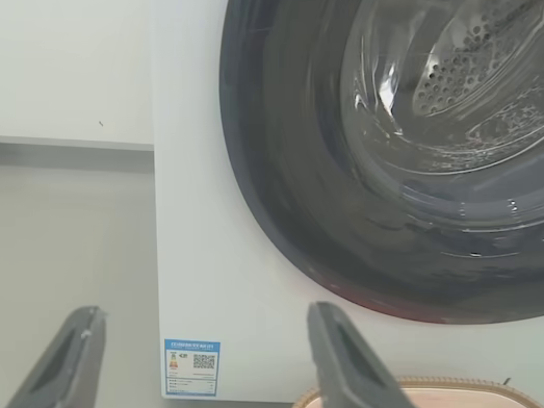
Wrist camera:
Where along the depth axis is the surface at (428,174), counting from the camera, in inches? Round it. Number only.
21

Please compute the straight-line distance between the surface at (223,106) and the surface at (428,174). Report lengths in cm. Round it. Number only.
22

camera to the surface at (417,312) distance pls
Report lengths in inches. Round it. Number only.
21

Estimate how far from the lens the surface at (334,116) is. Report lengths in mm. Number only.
460

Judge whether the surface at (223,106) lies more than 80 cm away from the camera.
nope

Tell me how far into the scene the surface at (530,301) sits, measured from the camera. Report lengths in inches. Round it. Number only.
21

